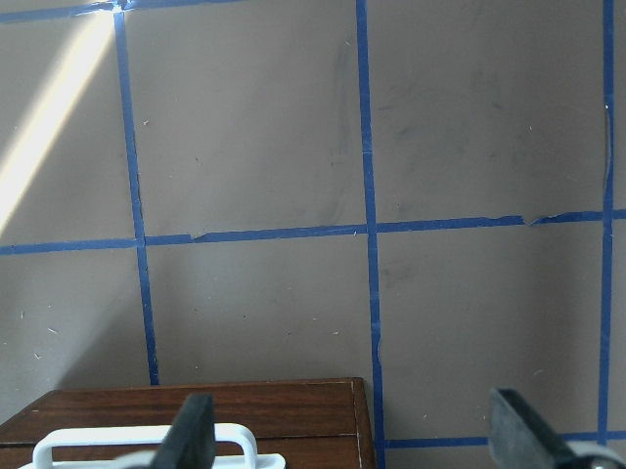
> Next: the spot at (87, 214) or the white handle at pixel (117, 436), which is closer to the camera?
When the spot at (87, 214) and the white handle at pixel (117, 436) are compared by distance to the camera, the closer is the white handle at pixel (117, 436).
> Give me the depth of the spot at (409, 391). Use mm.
The spot at (409, 391) has a depth from the camera of 483 mm.
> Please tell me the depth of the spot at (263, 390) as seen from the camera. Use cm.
Seen from the camera, the spot at (263, 390) lies at a depth of 46.2 cm.
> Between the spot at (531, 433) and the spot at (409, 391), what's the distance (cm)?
In the real scene, the spot at (531, 433) and the spot at (409, 391) are separated by 38.6 cm, point to point.
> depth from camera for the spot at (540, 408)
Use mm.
The distance between the lens and the spot at (540, 408) is 479 mm.
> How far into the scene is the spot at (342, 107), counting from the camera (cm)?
In camera coordinates, the spot at (342, 107) has a depth of 45.1 cm.
